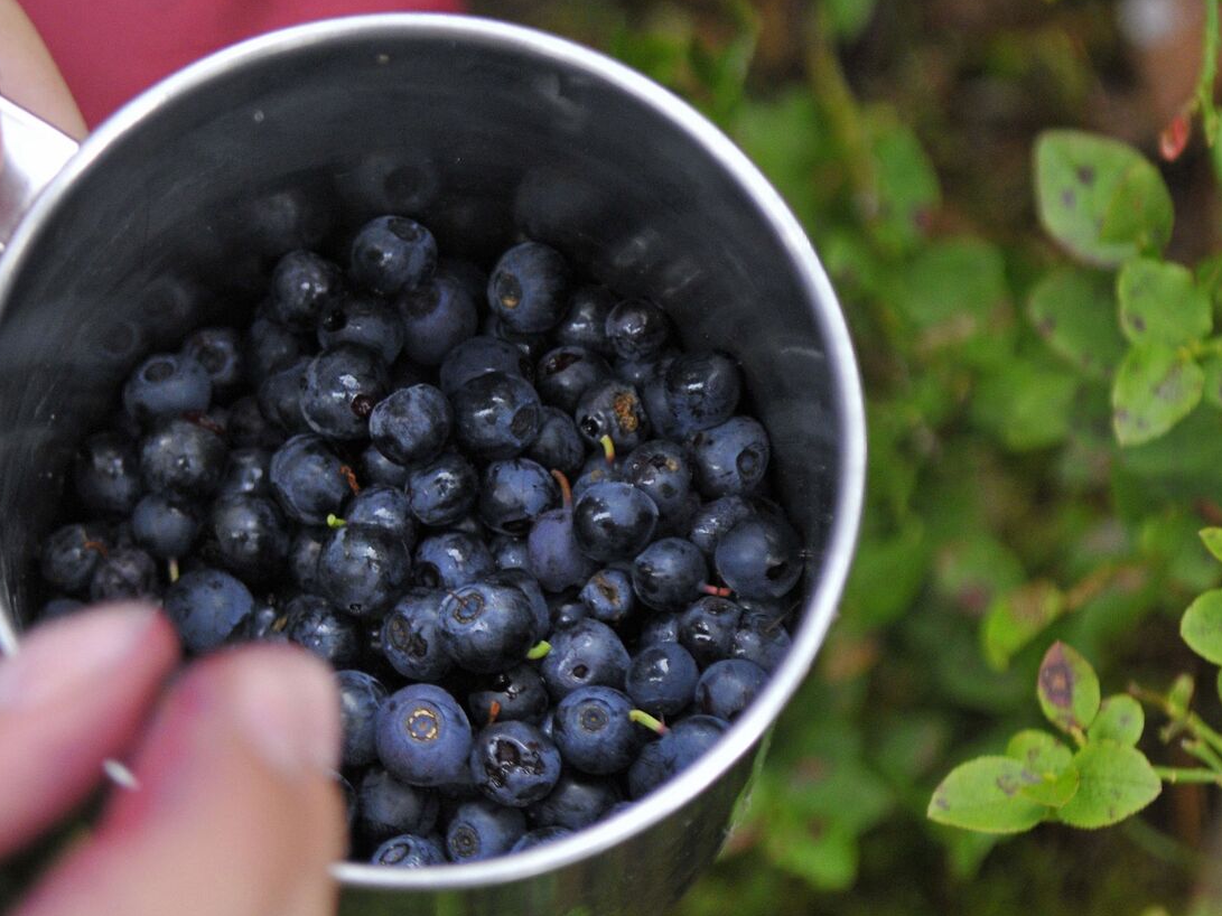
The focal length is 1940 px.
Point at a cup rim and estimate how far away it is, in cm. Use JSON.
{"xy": [724, 161], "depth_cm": 18.0}
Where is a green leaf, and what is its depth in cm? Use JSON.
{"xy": [1100, 197], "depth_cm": 23.1}
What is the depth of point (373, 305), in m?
0.21
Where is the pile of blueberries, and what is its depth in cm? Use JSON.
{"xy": [453, 533], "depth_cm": 20.6}
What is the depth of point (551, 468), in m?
0.21
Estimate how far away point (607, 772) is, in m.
0.20
